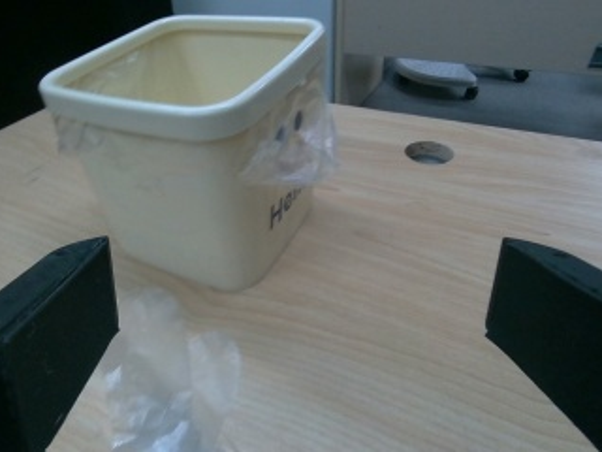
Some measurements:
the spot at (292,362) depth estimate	0.267 m
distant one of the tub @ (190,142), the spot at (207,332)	the spot at (207,332)
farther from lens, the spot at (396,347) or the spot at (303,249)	the spot at (303,249)
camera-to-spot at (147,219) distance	0.290 m
